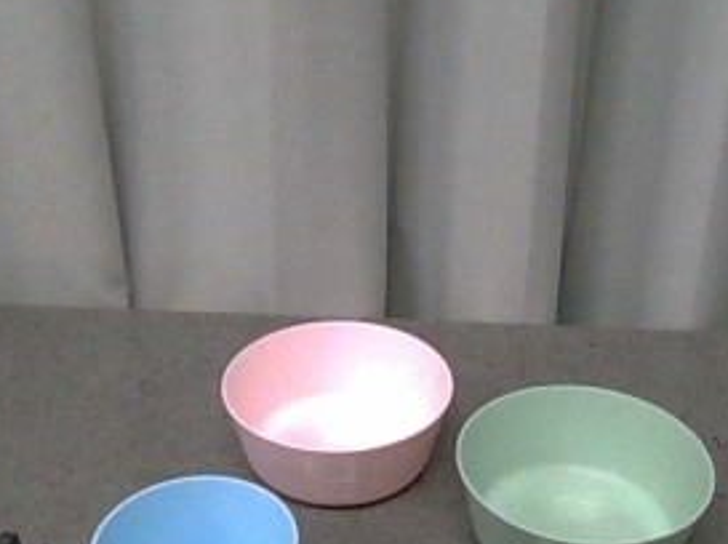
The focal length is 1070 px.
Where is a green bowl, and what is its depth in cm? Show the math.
Position in the image: (588, 484)
Edge pixels: (468, 492), (713, 492)
Size in pixels = 713 - 468 = 245 px
Real size ≈ 11.5 cm
Distance from the camera = focal length × real size / size in pixels = 1070 × 11.5 / 245 = 50.2 cm
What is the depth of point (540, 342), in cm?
68.5
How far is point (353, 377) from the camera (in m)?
0.613
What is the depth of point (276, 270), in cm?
69.5
